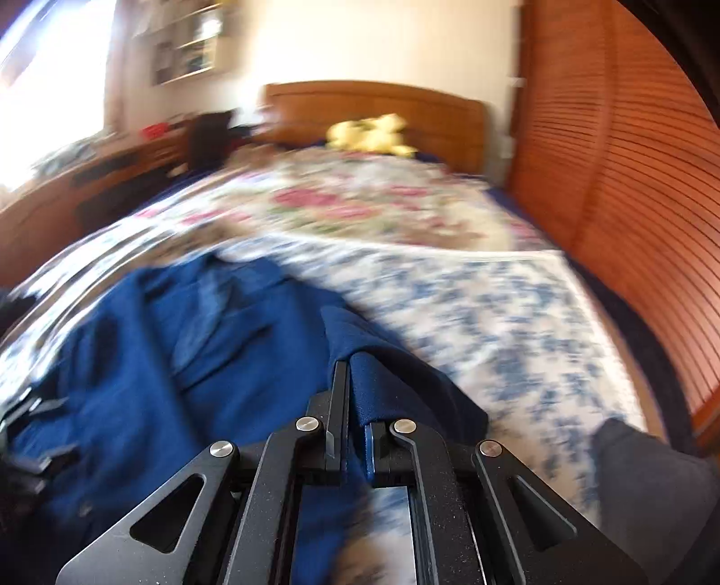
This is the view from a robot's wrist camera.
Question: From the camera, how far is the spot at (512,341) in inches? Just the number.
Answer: 13.7

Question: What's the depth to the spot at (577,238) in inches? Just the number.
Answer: 25.6

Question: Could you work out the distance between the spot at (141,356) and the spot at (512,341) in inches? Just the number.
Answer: 20.0

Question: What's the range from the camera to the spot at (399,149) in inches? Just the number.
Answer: 51.7

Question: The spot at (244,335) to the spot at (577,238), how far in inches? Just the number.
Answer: 37.0

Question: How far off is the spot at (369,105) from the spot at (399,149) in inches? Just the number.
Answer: 16.3

